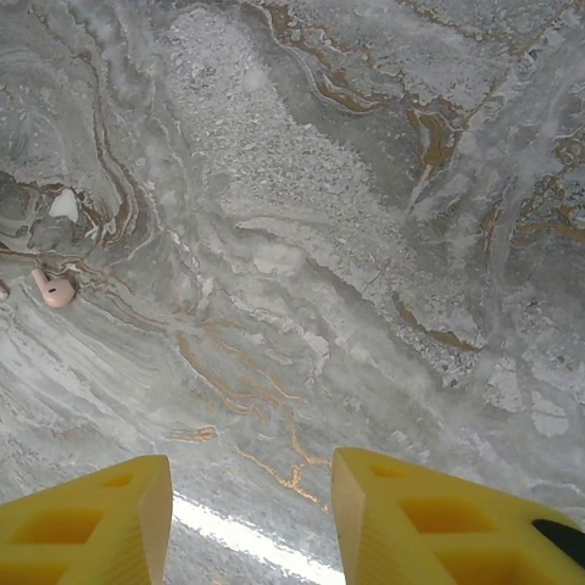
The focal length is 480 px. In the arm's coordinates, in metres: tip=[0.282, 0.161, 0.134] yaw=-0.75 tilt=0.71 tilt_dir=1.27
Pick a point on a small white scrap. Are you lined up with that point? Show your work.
Small white scrap: at (63, 206)
Spot straight below the gripper: (348, 419)
Offset right in the image: about -0.155 m
Offset up in the image: about 0.115 m
Image right, in the arm's axes = (cos(yaw), sin(yaw)) = (cos(-0.75), sin(-0.75)) = (0.732, -0.682)
Image up, in the arm's axes = (-sin(yaw), cos(yaw)) = (0.682, 0.732)
Move = offset right * image right + offset up * image up = -0.155 * (0.732, -0.682) + 0.115 * (0.682, 0.732) = (-0.035, 0.190) m
Goal = tip + move = (0.282, 0.161) + (-0.035, 0.190) = (0.247, 0.351) m
Distance to move = sqrt((-0.035)^2 + 0.190^2) = 0.193 m
Lined up (within 0.02 m)? 0.193 >= 0.02, so no
